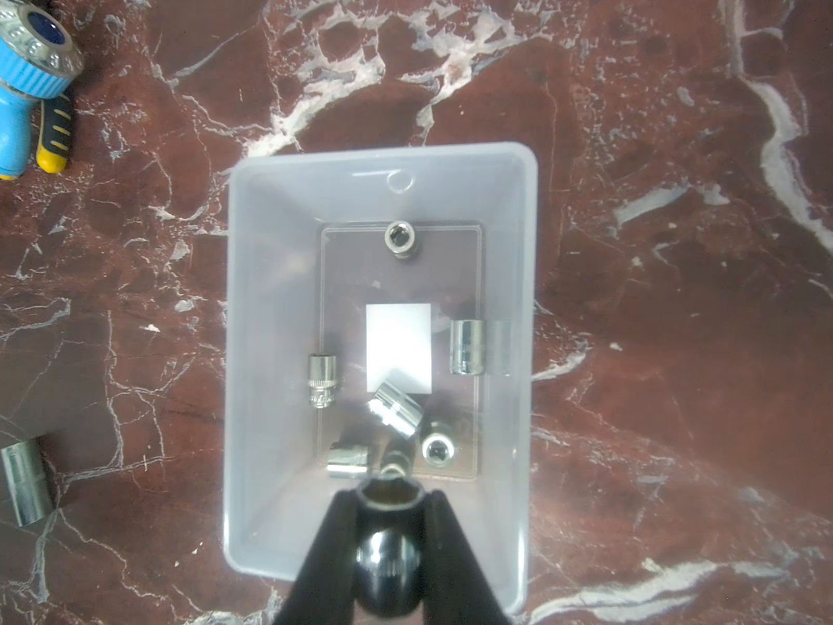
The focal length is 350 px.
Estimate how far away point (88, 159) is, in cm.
23.0
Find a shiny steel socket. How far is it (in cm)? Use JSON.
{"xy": [393, 407], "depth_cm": 17.7}
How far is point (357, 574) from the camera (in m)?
0.077
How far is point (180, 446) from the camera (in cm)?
21.8
